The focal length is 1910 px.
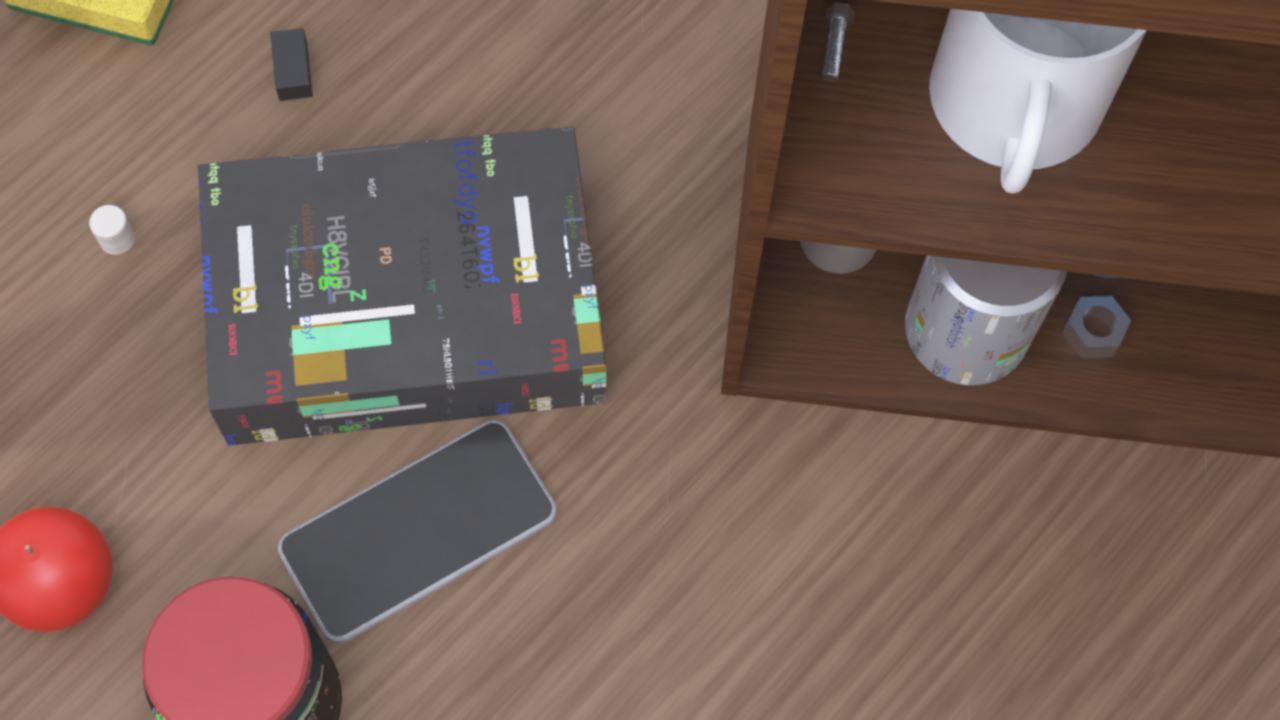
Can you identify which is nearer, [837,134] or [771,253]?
[837,134]

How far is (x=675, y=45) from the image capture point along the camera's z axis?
1.220 m

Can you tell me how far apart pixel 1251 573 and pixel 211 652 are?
582mm

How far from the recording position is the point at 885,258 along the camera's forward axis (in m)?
1.156

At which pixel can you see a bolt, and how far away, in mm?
[838,26], 956 mm

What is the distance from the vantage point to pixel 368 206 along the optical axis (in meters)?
1.106

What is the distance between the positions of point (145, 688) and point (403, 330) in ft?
0.799

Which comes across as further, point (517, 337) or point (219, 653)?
point (517, 337)

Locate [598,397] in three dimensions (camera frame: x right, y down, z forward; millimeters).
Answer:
(-24, 22, 1116)

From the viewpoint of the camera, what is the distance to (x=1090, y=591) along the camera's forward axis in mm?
1089

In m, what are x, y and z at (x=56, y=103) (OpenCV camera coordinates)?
(-0.365, -0.160, 1.196)

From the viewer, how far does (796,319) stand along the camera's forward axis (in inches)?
44.87

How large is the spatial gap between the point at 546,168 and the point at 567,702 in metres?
0.307

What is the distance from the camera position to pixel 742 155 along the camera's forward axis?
1.191 meters

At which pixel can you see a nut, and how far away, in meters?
(1104, 313), 1.135 meters

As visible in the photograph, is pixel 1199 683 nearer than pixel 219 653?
No

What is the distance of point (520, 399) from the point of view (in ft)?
3.619

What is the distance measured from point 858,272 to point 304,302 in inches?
12.97

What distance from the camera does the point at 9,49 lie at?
121.0 cm
